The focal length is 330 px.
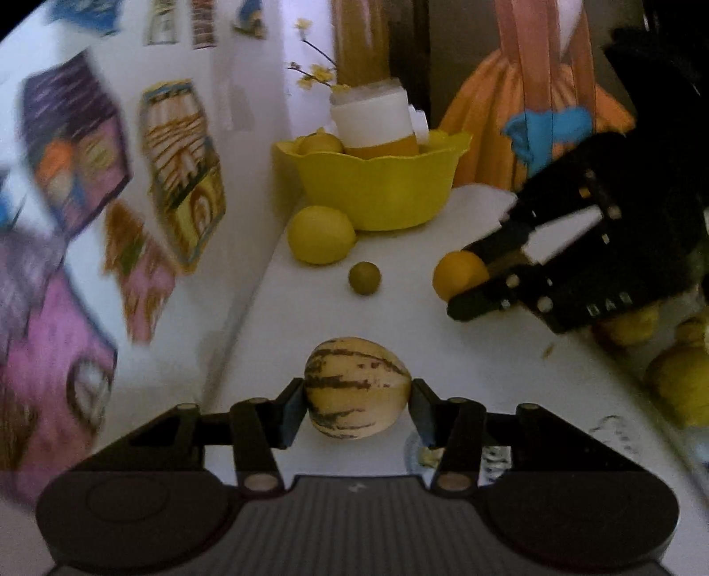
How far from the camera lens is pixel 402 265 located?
0.989 ft

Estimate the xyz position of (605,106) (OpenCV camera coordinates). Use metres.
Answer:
(0.594, -0.479, 0.498)

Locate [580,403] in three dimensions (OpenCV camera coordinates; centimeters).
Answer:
(14.5, 6.3, 17.1)

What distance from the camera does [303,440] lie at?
0.17m

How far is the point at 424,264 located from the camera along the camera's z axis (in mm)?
302

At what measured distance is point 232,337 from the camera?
0.733 feet

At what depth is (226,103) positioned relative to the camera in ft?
0.65

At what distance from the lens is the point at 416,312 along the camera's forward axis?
0.824 ft

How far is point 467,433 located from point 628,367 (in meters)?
0.20

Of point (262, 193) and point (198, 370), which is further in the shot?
point (262, 193)

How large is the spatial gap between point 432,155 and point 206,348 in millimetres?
241

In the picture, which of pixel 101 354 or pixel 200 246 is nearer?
pixel 101 354

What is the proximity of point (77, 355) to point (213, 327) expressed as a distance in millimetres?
106

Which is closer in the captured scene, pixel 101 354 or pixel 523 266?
pixel 101 354

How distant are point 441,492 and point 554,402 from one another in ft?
0.54

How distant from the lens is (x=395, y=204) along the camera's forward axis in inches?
12.22

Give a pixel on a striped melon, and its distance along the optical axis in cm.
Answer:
(357, 390), 13.9 cm

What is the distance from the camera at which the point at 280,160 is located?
0.34m
